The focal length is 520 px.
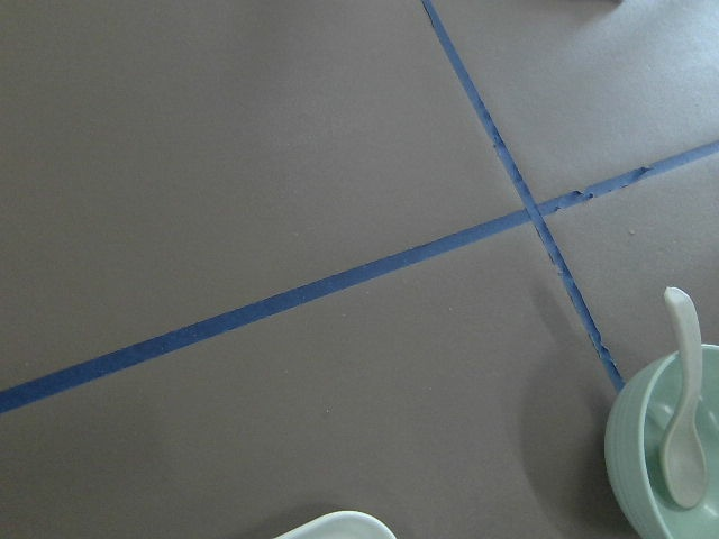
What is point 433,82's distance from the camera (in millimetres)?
380

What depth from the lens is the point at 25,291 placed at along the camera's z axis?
0.255 meters

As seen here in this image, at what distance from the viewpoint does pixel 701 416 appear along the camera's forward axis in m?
0.340

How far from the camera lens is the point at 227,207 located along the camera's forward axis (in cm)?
30.1

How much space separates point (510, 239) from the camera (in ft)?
1.187

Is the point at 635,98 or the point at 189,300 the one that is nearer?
the point at 189,300

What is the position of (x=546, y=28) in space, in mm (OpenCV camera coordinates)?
(157, -206, 439)

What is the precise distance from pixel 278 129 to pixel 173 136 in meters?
0.062

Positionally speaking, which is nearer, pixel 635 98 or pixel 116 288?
pixel 116 288

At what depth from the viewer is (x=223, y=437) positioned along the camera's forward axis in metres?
0.265

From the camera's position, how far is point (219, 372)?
274 mm

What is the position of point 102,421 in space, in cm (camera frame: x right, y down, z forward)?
(-12.3, 7.1, 25.0)

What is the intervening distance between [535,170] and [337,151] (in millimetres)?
153

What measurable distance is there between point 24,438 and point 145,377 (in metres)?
0.057

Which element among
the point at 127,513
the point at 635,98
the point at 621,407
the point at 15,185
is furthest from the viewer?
the point at 635,98

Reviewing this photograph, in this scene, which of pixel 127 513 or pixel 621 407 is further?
pixel 621 407

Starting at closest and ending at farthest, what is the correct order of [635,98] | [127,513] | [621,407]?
[127,513], [621,407], [635,98]

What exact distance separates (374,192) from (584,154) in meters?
0.187

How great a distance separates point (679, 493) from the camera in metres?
0.331

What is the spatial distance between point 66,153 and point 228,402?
159 mm

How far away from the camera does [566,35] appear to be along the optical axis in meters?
0.446

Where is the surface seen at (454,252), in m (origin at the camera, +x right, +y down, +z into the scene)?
(0.062, -0.014, 0.344)

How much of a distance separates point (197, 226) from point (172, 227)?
0.043 feet
